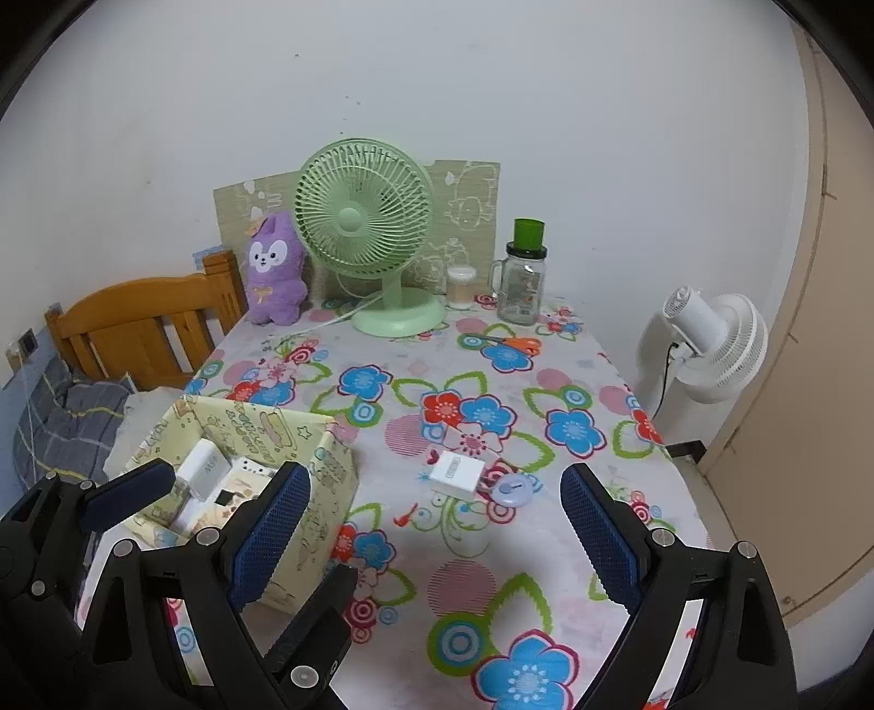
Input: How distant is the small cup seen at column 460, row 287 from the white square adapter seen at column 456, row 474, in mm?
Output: 401 millimeters
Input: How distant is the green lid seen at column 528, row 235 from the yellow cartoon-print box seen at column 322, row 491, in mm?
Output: 478 millimeters
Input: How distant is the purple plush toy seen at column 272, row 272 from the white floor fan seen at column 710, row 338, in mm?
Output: 921 millimeters
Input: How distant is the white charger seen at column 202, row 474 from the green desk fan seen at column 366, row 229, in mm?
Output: 359 millimeters
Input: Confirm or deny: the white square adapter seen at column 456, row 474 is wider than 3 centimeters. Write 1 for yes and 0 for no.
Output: 1
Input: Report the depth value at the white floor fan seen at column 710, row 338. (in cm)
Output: 55.9 centimeters
